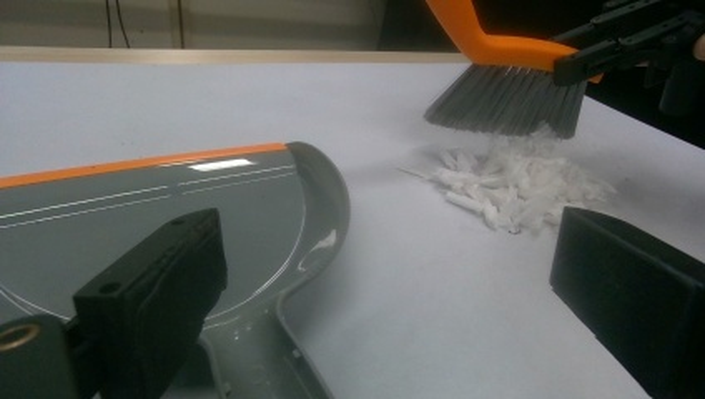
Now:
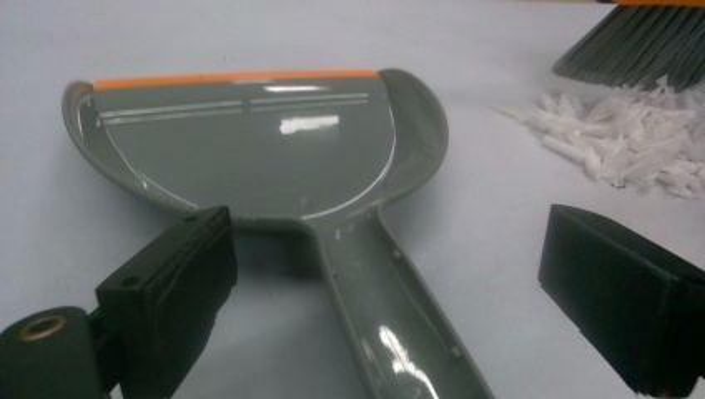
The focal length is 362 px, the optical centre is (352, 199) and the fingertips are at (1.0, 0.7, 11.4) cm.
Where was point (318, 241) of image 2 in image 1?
[210, 356]
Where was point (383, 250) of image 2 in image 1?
[282, 350]
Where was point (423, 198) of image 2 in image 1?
[333, 274]
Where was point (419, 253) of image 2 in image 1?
[330, 335]
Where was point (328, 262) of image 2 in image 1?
[221, 379]
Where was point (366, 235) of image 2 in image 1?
[264, 335]
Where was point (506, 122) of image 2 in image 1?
[412, 181]
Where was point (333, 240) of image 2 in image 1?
[231, 343]
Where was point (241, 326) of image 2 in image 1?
out of view
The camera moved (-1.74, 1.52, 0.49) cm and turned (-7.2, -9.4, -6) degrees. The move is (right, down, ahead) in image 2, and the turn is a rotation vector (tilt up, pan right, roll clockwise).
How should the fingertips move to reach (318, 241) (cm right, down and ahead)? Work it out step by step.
In image 1: (210, 356)
Lens distortion: small
Without the rotation = (210, 356) rotated by (7.2, 9.4, 6) degrees = (267, 287)
Parallax in x = 267 - 318 = -51 px
Pixels from centre = 267 - 352 = -85 px
Depth = (focal length * move right - pixels from centre * move ahead) / parallax = (362 * (-1.74) - (-85) * 0.49) / (-51) = (-629.88 - (-41.65)) / (-51) = -588.23 / (-51) = 11.5 cm
Right of the camera = (x - centre x) * depth / focal length = (318 - 352) * 11.5 / 362 = -1.1 cm
Down from the camera = (y - centre y) * depth / focal length = (241 - 199) * 11.5 / 362 = 1.3 cm
From the fingertips = (right, down, depth) - fingertips = (-1.1, 1.3, 11.5) - (1.0, 0.7, 11.4) = (-2.1, 0.6, 0.1) cm
Between the fingers? maybe
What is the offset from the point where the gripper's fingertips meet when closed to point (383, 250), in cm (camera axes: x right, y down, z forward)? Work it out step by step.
In image 1: (282, 350)
Lens distortion: small
Without the rotation = (282, 350) rotated by (7.2, 9.4, 6) degrees = (332, 292)
Parallax in x = 332 - 383 = -51 px
Pixels from centre = 332 - 352 = -20 px
Depth = (focal length * move right - pixels from centre * move ahead) / parallax = (362 * (-1.74) - (-20) * 0.49) / (-51) = (-629.88 - (-9.8)) / (-51) = -620.08 / (-51) = 12.2 cm
Right of the camera = (x - centre x) * depth / focal length = (383 - 352) * 12.2 / 362 = 1.0 cm
Down from the camera = (y - centre y) * depth / focal length = (250 - 199) * 12.2 / 362 = 1.7 cm
From the fingertips = (right, down, depth) - fingertips = (1.0, 1.7, 12.2) - (1.0, 0.7, 11.4) = (0.0, 1.0, 0.8) cm
Between the fingers? maybe
